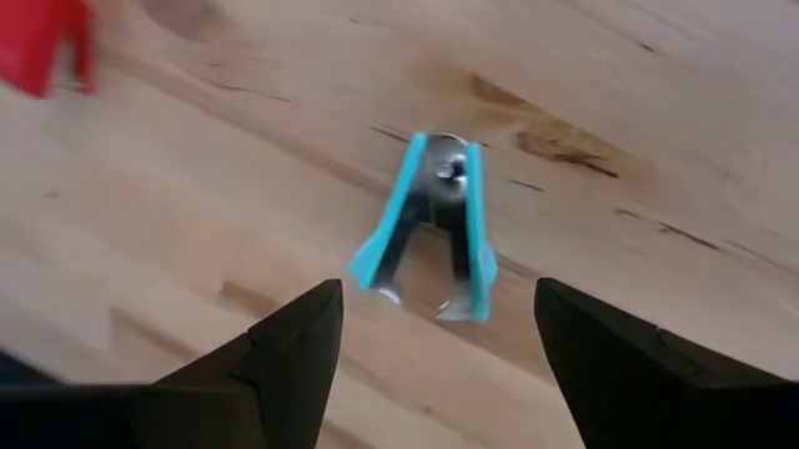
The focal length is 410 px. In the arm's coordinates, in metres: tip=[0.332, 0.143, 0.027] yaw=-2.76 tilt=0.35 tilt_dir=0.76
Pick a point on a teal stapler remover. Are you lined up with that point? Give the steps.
Teal stapler remover: at (430, 218)
Spot straight below the gripper: (469, 239)
Offset right in the image: about -0.014 m
Offset up in the image: about 0.006 m
Image right, in the arm's axes = (cos(yaw), sin(yaw)) = (cos(-2.76), sin(-2.76)) = (-0.928, -0.372)
Image up, in the arm's axes = (-sin(yaw), cos(yaw)) = (0.372, -0.928)
Move = offset right * image right + offset up * image up = -0.014 * (-0.928, -0.372) + 0.006 * (0.372, -0.928) = (0.015, 0.000) m
New position = tip + move = (0.332, 0.143) + (0.015, 0.000) = (0.347, 0.143) m
Distance to move = sqrt(0.015^2 + 0.000^2) = 0.015 m
Lined up (within 0.02 m)? 0.015 < 0.02, so yes
